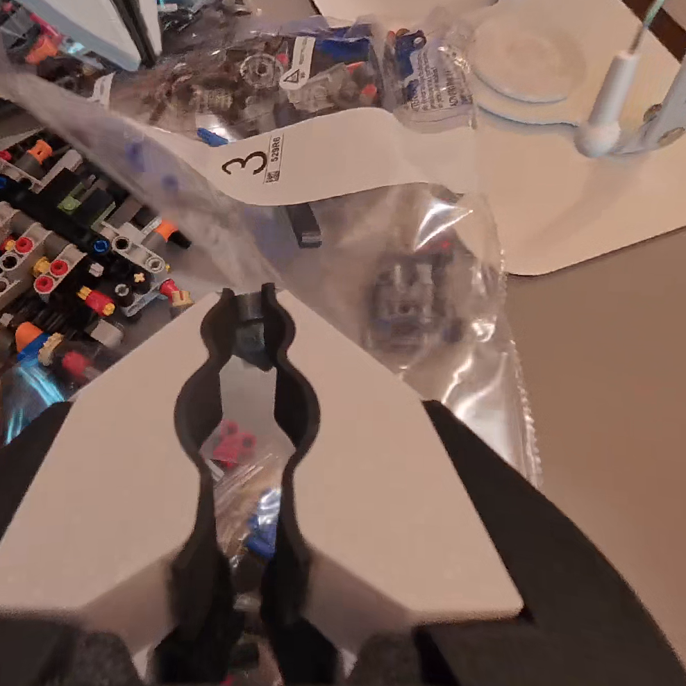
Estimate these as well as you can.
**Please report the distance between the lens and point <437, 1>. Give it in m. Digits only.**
0.333

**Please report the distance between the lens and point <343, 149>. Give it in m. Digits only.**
0.221

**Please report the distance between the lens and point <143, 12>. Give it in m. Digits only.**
0.128

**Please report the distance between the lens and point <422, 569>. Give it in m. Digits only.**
0.070

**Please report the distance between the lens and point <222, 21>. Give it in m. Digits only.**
0.289

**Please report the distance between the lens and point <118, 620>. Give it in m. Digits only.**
0.061

